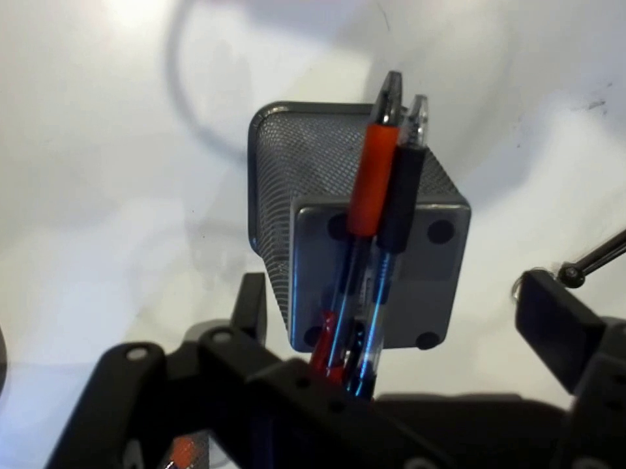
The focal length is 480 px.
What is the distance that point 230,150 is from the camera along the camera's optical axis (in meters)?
0.27

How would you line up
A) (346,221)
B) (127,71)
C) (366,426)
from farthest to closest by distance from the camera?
(127,71) > (346,221) > (366,426)

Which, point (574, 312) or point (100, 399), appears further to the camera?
point (574, 312)

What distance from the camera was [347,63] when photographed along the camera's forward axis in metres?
0.26

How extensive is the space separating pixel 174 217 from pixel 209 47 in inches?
3.83

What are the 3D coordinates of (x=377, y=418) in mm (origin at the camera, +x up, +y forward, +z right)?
(-30, 79, 11)

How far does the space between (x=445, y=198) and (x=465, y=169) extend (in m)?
0.12

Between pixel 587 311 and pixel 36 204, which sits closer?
pixel 587 311

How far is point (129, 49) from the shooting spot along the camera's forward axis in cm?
23.7

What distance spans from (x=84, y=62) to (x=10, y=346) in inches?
7.50

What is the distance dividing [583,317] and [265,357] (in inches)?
3.34

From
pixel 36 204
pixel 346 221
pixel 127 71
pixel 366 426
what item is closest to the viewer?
pixel 366 426

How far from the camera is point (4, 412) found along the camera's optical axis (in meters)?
0.33

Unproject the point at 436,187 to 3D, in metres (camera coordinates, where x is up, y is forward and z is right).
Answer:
(0.019, 0.196, 0.050)

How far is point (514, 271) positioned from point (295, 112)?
0.624 ft

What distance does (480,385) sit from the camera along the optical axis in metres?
0.38

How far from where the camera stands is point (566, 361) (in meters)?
0.14

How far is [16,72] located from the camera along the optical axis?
23.4 centimetres

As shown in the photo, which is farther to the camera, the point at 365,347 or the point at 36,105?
the point at 36,105

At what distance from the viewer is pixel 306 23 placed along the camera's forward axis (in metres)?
0.24

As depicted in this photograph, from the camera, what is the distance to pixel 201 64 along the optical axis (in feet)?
0.80

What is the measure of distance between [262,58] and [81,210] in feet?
0.44

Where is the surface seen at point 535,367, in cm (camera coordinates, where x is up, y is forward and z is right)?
(-10.4, 37.8, 17.4)
